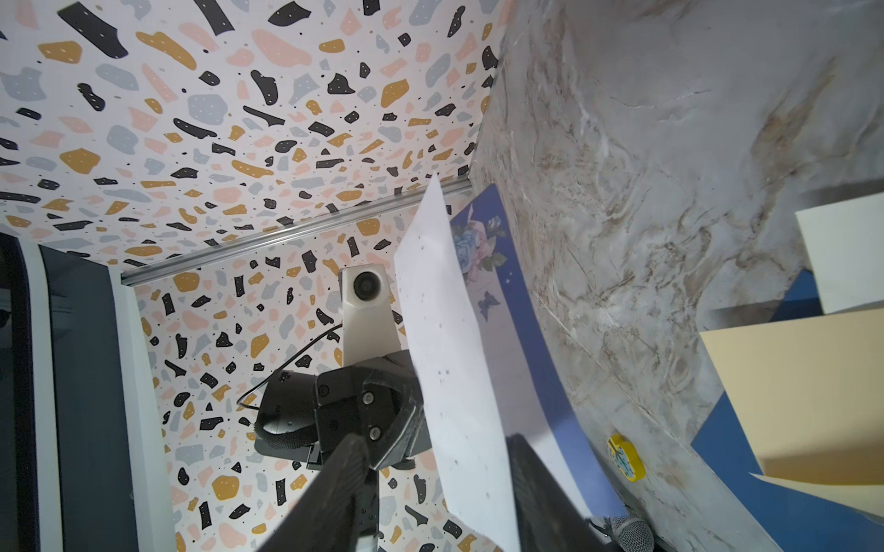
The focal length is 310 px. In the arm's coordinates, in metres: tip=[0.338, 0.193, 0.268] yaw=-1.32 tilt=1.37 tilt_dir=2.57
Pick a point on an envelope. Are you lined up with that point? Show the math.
Envelope: at (799, 370)
Spot straight below the gripper: right of the image
Offset right in the image ~ 0.031 m (measured in the arm's xy plane; from this camera angle, the point appears left of the landing spot)
Offset up in the image ~ -0.105 m
Image right, in the arm's axes = (cos(yaw), sin(yaw)) = (cos(-1.32), sin(-1.32)) = (0.248, -0.969)
Image up, in the arm's axes = (-sin(yaw), cos(yaw)) = (0.969, 0.248)
Move = offset right * image right + offset up * image up = 0.031 * (0.248, -0.969) + (-0.105) * (0.969, 0.248) = (-0.094, -0.056) m
Goal = tip + move = (0.338, 0.193) + (-0.094, -0.056) = (0.244, 0.137) m
Distance to move = sqrt((-0.094)**2 + (-0.056)**2) = 0.109 m
Lined up (within 0.02 m)? 0.109 >= 0.02, so no
